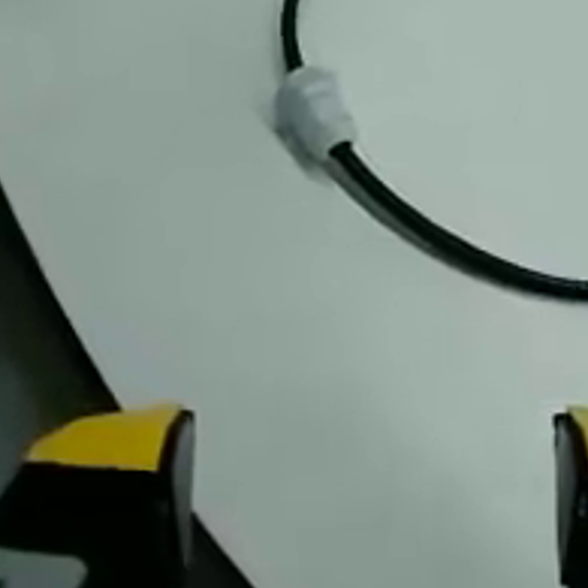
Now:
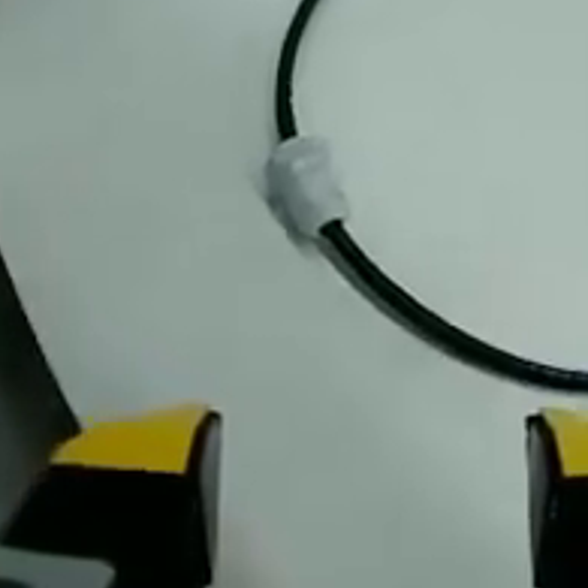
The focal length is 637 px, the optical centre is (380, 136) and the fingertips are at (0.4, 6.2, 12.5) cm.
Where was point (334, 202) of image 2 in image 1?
[343, 125]
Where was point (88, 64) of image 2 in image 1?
[89, 14]
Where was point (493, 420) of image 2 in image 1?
[492, 335]
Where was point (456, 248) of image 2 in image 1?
[457, 170]
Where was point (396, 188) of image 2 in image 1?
[396, 123]
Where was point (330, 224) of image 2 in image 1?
[339, 146]
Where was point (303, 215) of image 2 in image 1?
[313, 138]
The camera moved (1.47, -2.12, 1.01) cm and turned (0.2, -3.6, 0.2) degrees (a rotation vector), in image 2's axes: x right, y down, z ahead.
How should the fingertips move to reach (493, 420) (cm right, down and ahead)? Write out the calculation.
Same point in image 1: (492, 335)
Lens distortion: too large to triangulate
Estimated depth ~ 17.2 cm
Right of the camera ~ 3.3 cm
Down from the camera ~ 8.4 cm
From the fingertips = (right, down, depth) - fingertips = (3.3, 8.4, 17.2) - (0.4, 6.2, 12.5) = (2.9, 2.2, 4.7) cm
If I closed now, would that point be between the fingertips? no
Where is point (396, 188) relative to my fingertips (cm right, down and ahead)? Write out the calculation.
Same point in image 1: (396, 123)
Lens distortion: small
With the camera's turn undone = (396, 123) rotated by (-0.2, 3.6, -0.2) degrees = (436, 125)
Disparity in y = 125 - 188 = -63 px
Pixels from centre = 125 - 136 = -11 px
Depth = (focal length * move down - pixels from centre * move ahead) / disparity = (637 * (-2.12) - (-11) * 1.01) / (-63) = (-1350.44 - (-11.11)) / (-63) = -1339.33 / (-63) = 21.3 cm
Right of the camera = (x - centre x) * depth / focal length = (396 - 380) * 21.3 / 637 = 0.5 cm
Down from the camera = (y - centre y) * depth / focal length = (188 - 136) * 21.3 / 637 = 1.7 cm
From the fingertips = (right, down, depth) - fingertips = (0.5, 1.7, 21.3) - (0.4, 6.2, 12.5) = (0.1, -4.5, 8.8) cm
If I closed now, would that point be between the fingertips? no
